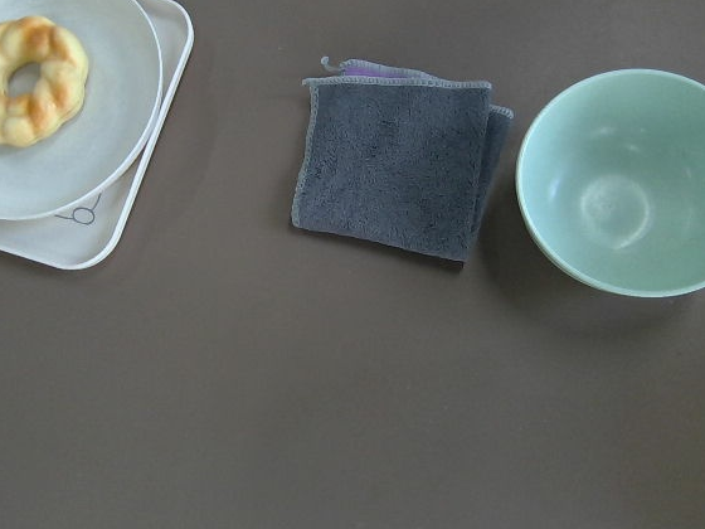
distance camera to the spot at pixel (x=583, y=130):
36.2 cm
the spot at pixel (x=199, y=345) z-depth:
39.5 cm
the spot at pixel (x=390, y=511) distance from lens:
35.8 cm
the spot at pixel (x=13, y=182)/the spot at pixel (x=679, y=93) closer to camera:
The spot at pixel (x=679, y=93)
the spot at pixel (x=237, y=341) range from camera:
39.2 cm
the spot at pixel (x=164, y=200) z distance from camera:
42.1 cm
distance between the spot at pixel (x=164, y=200) and the spot at pixel (x=583, y=130):
28.8 cm
